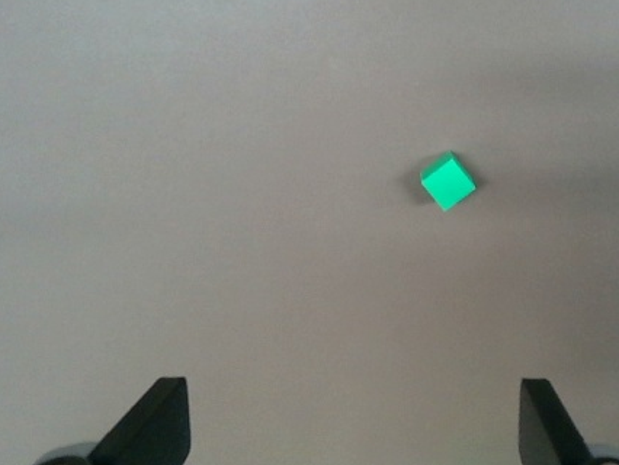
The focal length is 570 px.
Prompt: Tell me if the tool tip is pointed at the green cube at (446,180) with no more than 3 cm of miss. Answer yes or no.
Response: no

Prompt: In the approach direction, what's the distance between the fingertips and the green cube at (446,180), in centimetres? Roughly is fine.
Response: 33 cm

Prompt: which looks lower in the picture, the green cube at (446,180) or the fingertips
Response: the fingertips

